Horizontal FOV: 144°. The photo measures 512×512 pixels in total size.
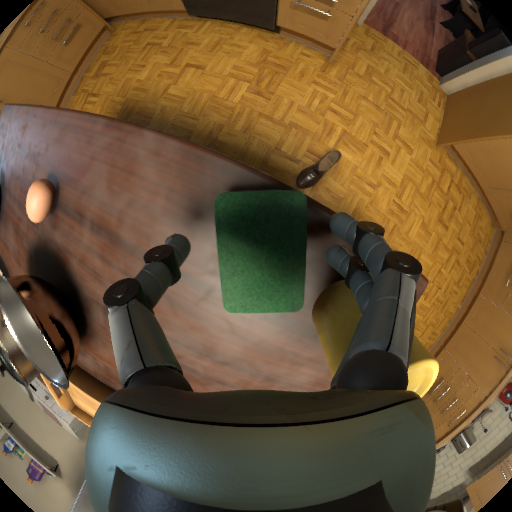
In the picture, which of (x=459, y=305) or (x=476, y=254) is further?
(x=459, y=305)

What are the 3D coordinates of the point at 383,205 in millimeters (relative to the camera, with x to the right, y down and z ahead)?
(752, -298, 1017)

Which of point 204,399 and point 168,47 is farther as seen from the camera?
point 168,47

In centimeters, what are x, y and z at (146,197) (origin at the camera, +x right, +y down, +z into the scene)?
(-10.2, -5.4, 16.6)

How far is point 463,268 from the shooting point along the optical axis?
1.107m

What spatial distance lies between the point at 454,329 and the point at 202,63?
289.8 centimetres

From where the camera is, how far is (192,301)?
19.5 centimetres

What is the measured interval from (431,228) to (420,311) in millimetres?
671

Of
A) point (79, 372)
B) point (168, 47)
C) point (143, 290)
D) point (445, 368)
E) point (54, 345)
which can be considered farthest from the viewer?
point (445, 368)

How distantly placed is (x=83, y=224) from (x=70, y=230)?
3.0 centimetres

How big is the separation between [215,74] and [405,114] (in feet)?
3.916

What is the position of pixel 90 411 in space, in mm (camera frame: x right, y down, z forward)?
(-466, 437, 315)

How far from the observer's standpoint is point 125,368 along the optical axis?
1.81 inches

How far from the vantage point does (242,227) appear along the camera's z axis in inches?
5.50

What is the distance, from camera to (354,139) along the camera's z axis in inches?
36.12

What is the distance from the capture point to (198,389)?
0.238 m

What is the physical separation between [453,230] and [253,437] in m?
1.819

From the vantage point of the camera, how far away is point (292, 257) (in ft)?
0.475

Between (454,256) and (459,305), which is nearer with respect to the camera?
(454,256)

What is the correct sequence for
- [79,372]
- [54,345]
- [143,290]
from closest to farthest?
[143,290] → [54,345] → [79,372]

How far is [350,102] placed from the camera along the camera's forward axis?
0.848 metres

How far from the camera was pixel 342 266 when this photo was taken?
11.6 centimetres

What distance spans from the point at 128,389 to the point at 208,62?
55.90 inches
